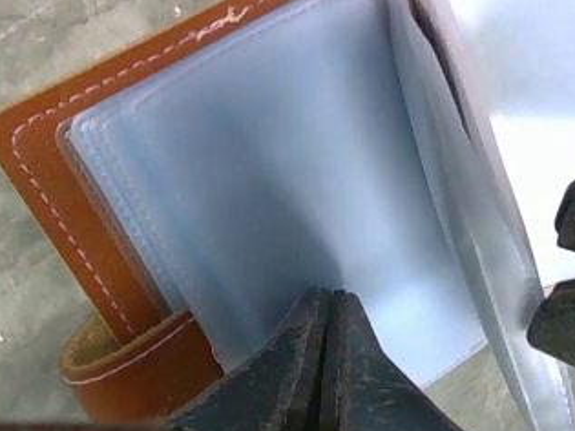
If I'm looking through this camera, how far away is point (123, 249)?
=> Approx. 127 mm
In the actual world, point (484, 389) is how far from point (123, 249)?
=> Approx. 112 mm
Checking: how far is the card holder near (234, 128) from my camera right now?
=> Approx. 130 mm
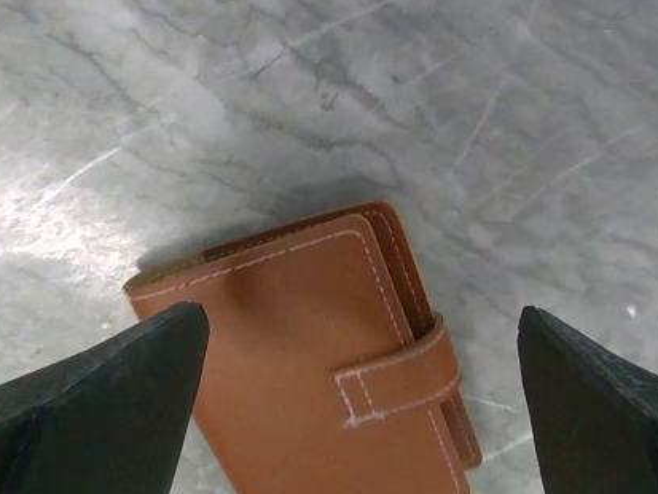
If I'm looking through this camera, how far away is the strap near (395, 388)?
=> Approx. 180 mm
In the actual world, the brown card holder near (289, 337) is how far from the strap near (395, 388)?
=> Approx. 34 mm
Checking: how far is the bench near (515, 48) from my camera right now?
=> Approx. 169 mm
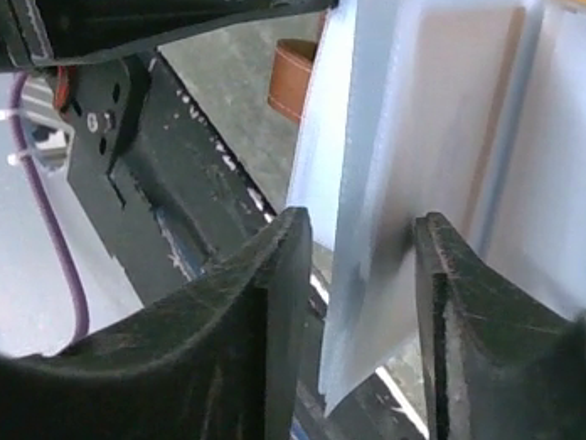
If I'm looking through this camera, how far away is point (239, 2)?
=> Approx. 188 mm
In the actual world, point (74, 54) is how far from point (578, 154)?
=> Approx. 129 mm
Checking: how far is point (347, 16) from my camera right now?
=> Approx. 193 mm
